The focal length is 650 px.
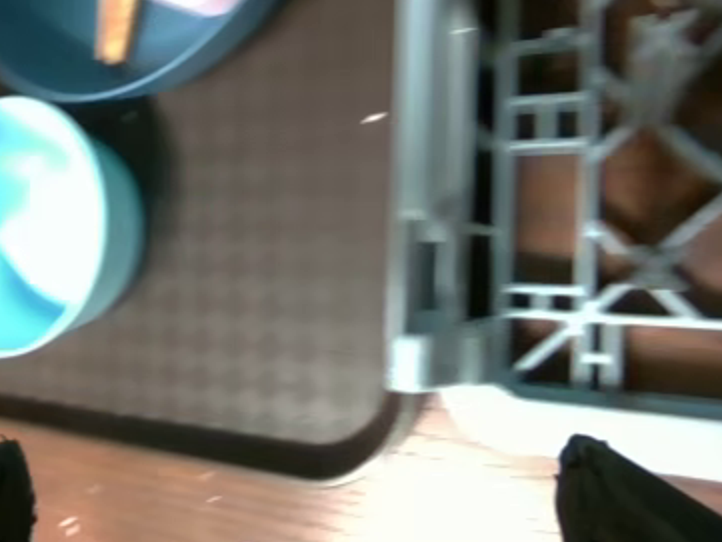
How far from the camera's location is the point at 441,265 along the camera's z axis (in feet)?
0.603

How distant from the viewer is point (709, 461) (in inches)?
8.21

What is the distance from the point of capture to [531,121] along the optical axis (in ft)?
0.787

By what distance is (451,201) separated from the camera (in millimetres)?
181

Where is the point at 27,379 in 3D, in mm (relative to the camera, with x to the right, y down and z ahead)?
(-183, 59, 337)

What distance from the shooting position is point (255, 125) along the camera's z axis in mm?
289

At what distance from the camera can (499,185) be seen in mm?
242

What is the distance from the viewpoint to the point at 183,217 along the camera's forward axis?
0.993 feet

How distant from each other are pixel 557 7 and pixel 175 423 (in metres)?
0.241

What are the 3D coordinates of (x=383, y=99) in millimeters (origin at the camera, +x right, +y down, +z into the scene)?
(8, -71, 269)

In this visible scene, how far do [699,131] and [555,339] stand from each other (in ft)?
0.278

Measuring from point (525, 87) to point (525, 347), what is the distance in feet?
0.310

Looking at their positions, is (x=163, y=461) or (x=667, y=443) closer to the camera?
(x=667, y=443)

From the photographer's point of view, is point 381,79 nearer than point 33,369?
Yes

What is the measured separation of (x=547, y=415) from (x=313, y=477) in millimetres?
101

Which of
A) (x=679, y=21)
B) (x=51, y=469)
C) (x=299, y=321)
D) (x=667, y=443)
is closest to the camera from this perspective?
(x=667, y=443)

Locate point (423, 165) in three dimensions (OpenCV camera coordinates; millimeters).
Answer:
(15, -27, 165)

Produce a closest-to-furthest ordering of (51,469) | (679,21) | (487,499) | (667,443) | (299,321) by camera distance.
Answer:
1. (667,443)
2. (679,21)
3. (487,499)
4. (299,321)
5. (51,469)

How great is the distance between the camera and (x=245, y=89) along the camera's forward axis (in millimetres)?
292

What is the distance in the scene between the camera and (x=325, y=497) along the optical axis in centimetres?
28.2

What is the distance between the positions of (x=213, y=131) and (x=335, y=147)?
0.206ft

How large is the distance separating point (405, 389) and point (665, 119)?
137 mm

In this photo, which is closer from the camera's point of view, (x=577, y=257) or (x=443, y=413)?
(x=577, y=257)
